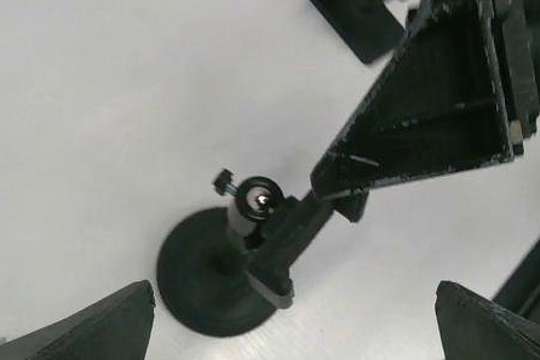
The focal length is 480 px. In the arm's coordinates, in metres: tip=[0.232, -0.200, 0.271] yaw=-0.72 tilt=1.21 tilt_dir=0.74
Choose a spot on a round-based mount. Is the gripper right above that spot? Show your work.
Round-based mount: at (206, 291)
Going straight down, the gripper lands at: (215, 353)
Error right in the picture ~ -0.010 m
Error up in the picture ~ 0.048 m
Picture right, in the arm's axes = (cos(yaw), sin(yaw)) = (cos(-0.72), sin(-0.72)) = (0.752, -0.659)
Picture up, in the arm's axes = (-sin(yaw), cos(yaw)) = (0.659, 0.752)
Move = error right * picture right + error up * picture up = -0.010 * (0.752, -0.659) + 0.048 * (0.659, 0.752) = (0.024, 0.043) m
Target = tip + move = (0.232, -0.200) + (0.024, 0.043) = (0.256, -0.157) m
Length of the move = sqrt(0.024**2 + 0.043**2) = 0.049 m
Lined up (within 0.02 m)? 0.049 >= 0.02, so no
